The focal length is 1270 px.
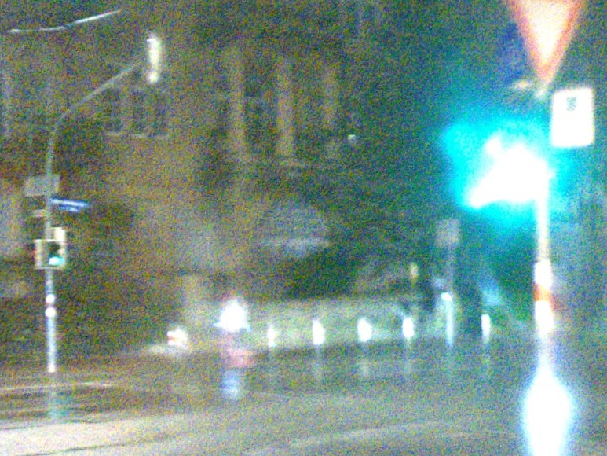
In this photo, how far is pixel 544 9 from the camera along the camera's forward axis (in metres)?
10.3

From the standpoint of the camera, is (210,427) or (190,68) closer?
(210,427)

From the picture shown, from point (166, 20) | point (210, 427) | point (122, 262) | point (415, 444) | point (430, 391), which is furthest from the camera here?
point (166, 20)

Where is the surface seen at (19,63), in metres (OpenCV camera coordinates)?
(-8.16, -4.51, 38.16)

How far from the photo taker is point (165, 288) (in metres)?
34.2

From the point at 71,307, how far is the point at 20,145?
446cm

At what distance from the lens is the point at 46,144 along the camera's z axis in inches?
1433

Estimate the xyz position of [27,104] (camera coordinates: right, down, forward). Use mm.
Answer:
(-8495, -3613, 40869)

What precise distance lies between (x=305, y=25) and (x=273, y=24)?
1443 millimetres

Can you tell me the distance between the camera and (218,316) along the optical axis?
34.8 meters

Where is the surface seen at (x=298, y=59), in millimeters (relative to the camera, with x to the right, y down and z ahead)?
(-145, -5262, 42205)

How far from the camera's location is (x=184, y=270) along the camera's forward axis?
42360 mm

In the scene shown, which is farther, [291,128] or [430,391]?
[291,128]

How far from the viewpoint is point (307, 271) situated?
40.9 meters

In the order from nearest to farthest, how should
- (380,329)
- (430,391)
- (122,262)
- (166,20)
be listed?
(430,391) → (122,262) → (380,329) → (166,20)

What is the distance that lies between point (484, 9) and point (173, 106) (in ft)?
104

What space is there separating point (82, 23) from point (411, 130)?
10204 mm

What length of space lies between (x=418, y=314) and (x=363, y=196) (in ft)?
13.0

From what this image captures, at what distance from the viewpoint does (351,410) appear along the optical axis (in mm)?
17529

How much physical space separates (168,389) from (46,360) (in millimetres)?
3773

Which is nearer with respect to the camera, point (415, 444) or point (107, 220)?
point (415, 444)

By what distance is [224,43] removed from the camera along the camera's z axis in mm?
41088

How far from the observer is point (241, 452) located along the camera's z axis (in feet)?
42.0
